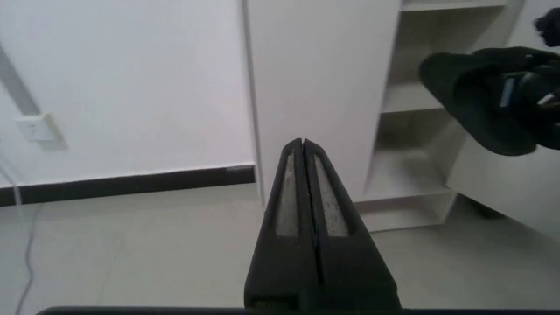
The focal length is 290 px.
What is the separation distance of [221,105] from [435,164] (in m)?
0.640

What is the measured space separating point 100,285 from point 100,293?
23mm

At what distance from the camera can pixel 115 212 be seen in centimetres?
88.9

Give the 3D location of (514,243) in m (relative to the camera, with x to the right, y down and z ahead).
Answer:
(0.667, 0.231, 0.783)

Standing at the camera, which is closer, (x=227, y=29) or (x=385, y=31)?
(x=385, y=31)

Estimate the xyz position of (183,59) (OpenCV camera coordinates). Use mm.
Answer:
(-250, -272, 746)

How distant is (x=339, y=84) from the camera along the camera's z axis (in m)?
0.539

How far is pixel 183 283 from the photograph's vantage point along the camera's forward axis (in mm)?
717

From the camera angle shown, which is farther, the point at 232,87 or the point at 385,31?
the point at 232,87

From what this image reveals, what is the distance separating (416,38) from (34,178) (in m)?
1.217

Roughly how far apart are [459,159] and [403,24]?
14.96 inches

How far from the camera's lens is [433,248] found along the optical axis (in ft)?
2.550

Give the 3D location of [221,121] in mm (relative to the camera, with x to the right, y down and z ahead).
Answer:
(-168, -122, 851)

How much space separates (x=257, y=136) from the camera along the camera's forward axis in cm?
57.8

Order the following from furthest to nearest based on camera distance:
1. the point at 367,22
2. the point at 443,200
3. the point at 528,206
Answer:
the point at 443,200 > the point at 528,206 > the point at 367,22

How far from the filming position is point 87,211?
0.895 meters

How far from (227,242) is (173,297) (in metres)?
0.192

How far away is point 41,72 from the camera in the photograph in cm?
72.3

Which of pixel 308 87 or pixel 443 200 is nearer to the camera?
pixel 308 87

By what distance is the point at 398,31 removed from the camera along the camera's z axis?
0.746 metres

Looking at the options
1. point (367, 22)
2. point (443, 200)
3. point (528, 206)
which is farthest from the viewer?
point (443, 200)

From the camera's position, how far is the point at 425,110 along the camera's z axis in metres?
0.822

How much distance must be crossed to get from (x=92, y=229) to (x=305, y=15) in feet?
2.763
